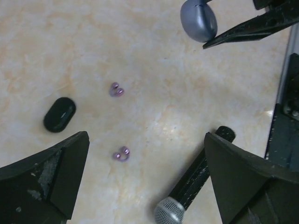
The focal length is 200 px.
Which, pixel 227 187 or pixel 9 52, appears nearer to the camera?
pixel 227 187

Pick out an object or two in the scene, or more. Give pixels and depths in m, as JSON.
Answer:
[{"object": "closed grey rounded charging case", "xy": [198, 19], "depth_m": 0.220}, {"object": "closed black oval case", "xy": [60, 115], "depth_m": 0.338}]

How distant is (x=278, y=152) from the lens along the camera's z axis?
1.567 ft

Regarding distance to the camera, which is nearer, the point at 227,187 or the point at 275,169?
the point at 275,169

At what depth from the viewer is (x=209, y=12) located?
0.230m

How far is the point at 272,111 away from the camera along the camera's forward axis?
0.509m

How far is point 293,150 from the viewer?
0.490 m

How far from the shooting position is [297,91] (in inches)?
20.69

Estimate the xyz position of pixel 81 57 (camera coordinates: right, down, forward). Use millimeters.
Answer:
(-136, -110, 400)

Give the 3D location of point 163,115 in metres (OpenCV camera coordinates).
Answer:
(0.028, 0.006, 0.420)

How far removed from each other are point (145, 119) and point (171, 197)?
0.502 ft

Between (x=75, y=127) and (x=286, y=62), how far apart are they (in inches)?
22.77

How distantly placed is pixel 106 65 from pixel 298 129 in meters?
0.490

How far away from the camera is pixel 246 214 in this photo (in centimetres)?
8.7

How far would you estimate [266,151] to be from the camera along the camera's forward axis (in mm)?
475

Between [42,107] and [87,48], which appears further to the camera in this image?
[87,48]

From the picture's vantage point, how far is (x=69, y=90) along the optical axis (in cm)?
37.6

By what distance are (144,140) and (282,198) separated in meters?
0.336
